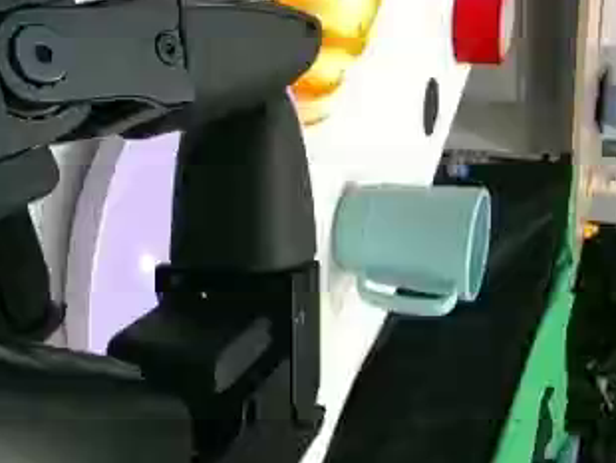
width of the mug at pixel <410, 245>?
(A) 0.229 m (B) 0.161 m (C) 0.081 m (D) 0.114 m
(D) 0.114 m
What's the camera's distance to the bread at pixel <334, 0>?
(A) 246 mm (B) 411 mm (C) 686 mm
(B) 411 mm
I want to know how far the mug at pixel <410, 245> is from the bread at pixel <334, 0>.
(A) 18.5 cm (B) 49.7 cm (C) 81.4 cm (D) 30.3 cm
(A) 18.5 cm
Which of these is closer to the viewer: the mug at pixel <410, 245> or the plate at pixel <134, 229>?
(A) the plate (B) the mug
(A) the plate
